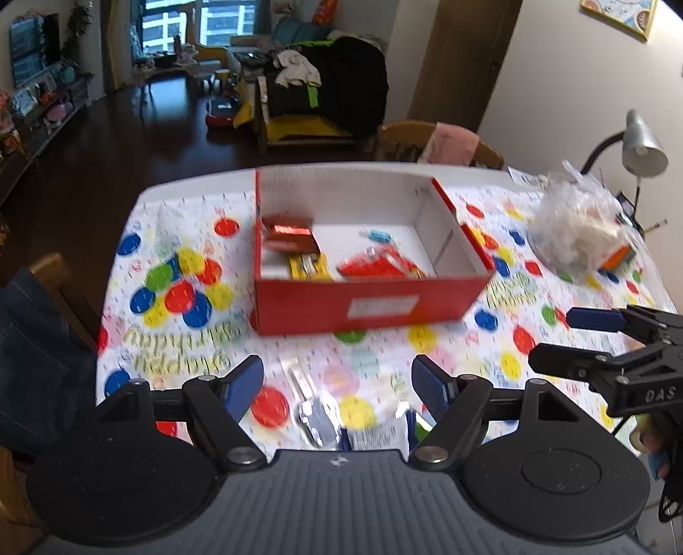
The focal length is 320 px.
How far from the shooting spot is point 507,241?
59.2 cm

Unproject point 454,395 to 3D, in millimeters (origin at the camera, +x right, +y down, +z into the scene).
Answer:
(39, 38, 99)

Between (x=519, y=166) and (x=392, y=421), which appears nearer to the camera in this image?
(x=392, y=421)

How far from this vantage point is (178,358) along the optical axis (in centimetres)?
33.6

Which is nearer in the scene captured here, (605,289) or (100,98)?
(605,289)

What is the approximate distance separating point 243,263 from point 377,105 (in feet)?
6.302

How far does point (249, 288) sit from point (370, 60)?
193.6 centimetres

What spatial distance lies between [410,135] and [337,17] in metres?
2.406

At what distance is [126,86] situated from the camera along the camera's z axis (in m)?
3.131

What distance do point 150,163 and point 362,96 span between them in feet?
5.091

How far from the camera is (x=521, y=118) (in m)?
1.025

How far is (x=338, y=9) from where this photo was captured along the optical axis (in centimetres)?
212.7

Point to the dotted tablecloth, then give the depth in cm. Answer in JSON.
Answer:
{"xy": [179, 273], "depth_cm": 41.3}

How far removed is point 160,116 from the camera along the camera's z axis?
2447 mm

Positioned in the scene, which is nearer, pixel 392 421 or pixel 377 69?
pixel 392 421

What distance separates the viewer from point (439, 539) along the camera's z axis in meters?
0.037

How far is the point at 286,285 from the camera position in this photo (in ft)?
0.989

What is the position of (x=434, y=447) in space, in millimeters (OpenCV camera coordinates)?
(21, 36, 62)
